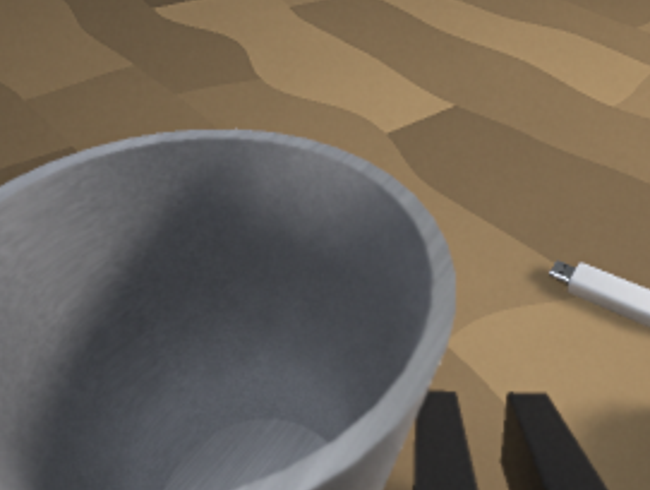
### How far back from the lens is the plug at (x=620, y=296)? In cm, please. No need to be exact. Spell it out.
sixteen centimetres

### How far is the cup at (x=166, y=363) from where the picture was taken? In cm, please. No need to be exact. Spell it out.
eleven centimetres

### Say the depth of the point at (x=478, y=308). In cm, please. No need to be exact. Spell it out.
sixteen centimetres

### The point at (x=476, y=371) — depth? In cm, please. No need to be exact. Spell it out.
fifteen centimetres

### Tell me the distance from the viewpoint to the point at (x=46, y=37). In cm, please. No need to be exact. Spell it out.
thirty-three centimetres

